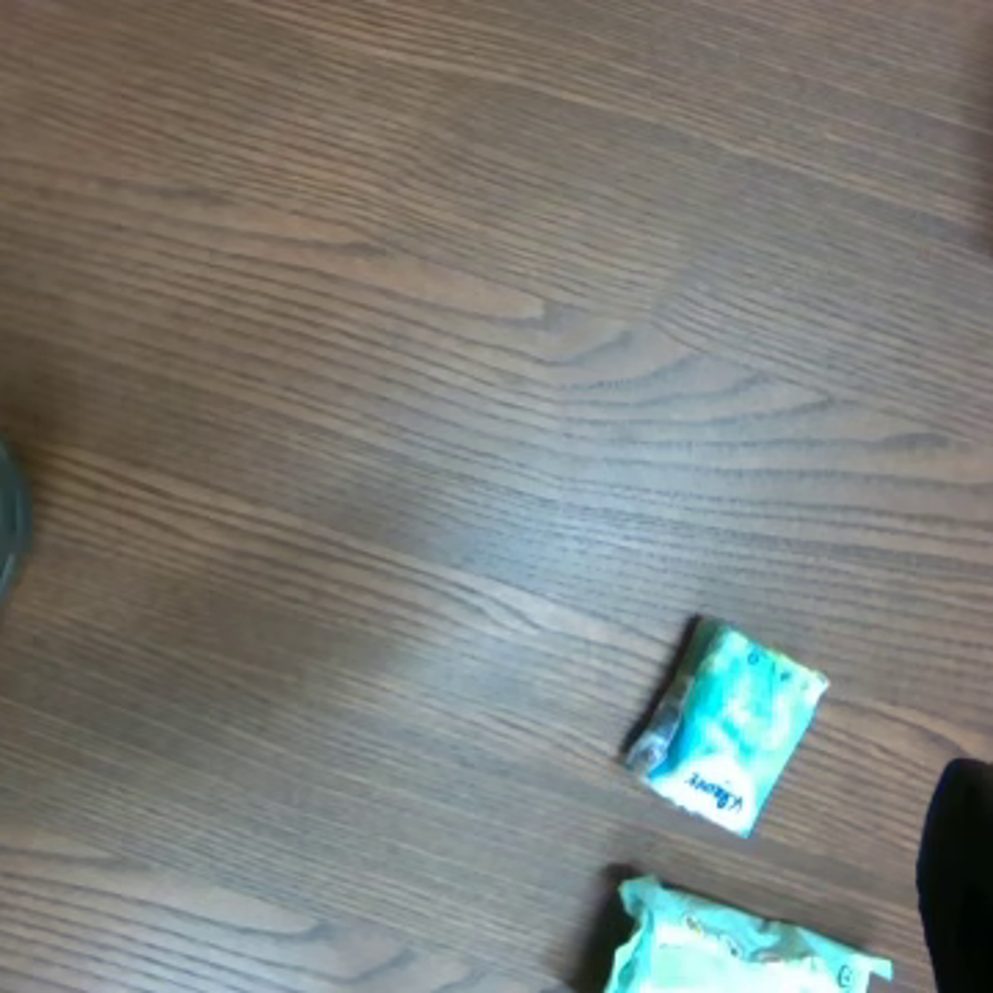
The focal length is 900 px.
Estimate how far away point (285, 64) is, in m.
0.39
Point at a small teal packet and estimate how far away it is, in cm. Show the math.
Location: (732, 718)
Endpoints: (683, 805), (766, 650)
Size in the image = √((766 - 683)² + (805 - 650)²) = 176 px
Real size ≈ 7.0 cm
Depth = focal length · real size / size in the image = 900 · 7.0 / 176 = 35.8 cm
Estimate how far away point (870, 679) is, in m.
0.39
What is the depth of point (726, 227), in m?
0.39
